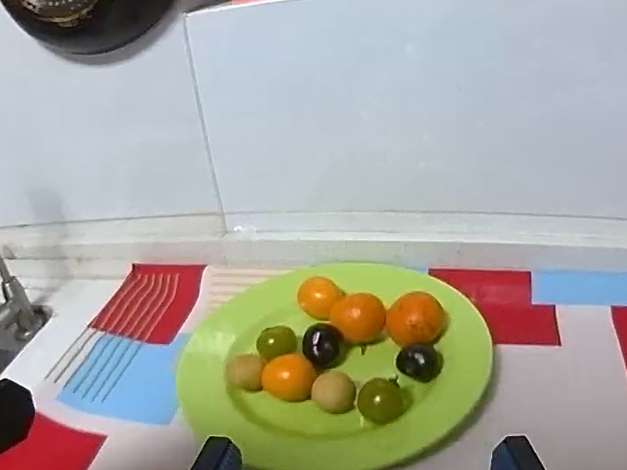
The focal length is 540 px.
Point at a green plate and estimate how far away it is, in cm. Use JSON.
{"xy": [302, 440], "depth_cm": 31.3}
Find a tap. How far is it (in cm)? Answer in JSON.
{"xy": [15, 310], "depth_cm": 46.1}
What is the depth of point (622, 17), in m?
0.316
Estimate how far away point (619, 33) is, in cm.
32.3
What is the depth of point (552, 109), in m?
0.369
